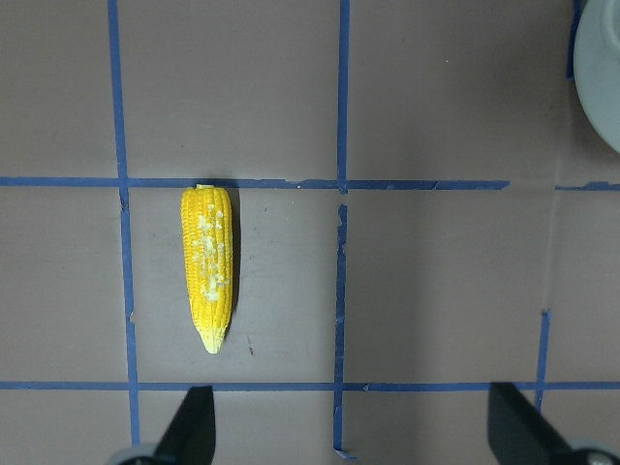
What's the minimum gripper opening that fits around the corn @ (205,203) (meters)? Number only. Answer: 0.046
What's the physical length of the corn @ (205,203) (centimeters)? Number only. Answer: 18.3
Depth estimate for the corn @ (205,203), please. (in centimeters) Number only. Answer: 44.7
